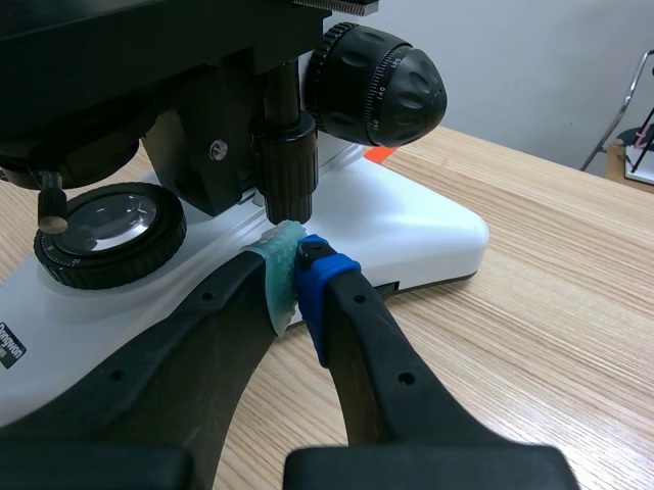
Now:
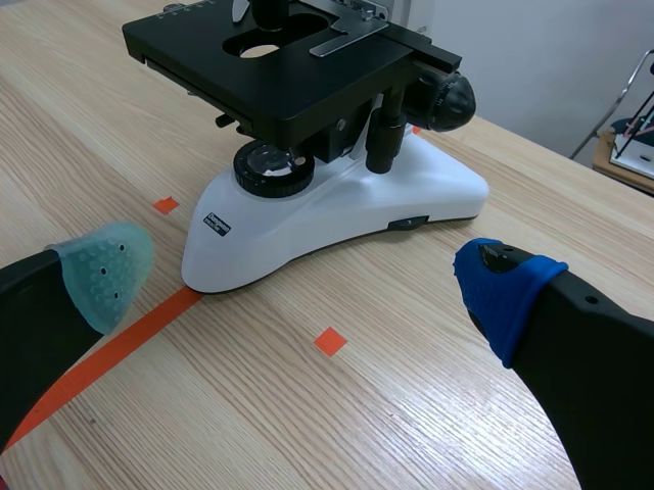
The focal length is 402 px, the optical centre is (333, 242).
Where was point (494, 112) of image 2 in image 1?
[485, 138]
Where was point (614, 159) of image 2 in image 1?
[630, 174]
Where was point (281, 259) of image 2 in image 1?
hidden
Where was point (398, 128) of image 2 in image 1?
[299, 139]
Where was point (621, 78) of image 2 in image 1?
[622, 85]
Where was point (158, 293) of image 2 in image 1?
out of view
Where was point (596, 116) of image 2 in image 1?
[599, 130]
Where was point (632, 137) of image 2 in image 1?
[646, 147]
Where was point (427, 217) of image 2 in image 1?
[397, 284]
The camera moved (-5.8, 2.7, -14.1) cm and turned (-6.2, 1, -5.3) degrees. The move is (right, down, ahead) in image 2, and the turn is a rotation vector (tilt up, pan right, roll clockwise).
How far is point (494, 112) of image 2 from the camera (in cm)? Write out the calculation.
In image 1: (485, 138)
Lens distortion: small
Corrected for the turn = (485, 138) rotated by (6.2, -1, 5.3) degrees = (493, 106)
Disparity in y = 106 - 112 = -6 px, too small to triangulate
Depth by eye ≈ 138.7 cm
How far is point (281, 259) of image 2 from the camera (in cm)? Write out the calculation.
In image 1: hidden, so can't triangulate
Depth by eye ≈ 33.5 cm
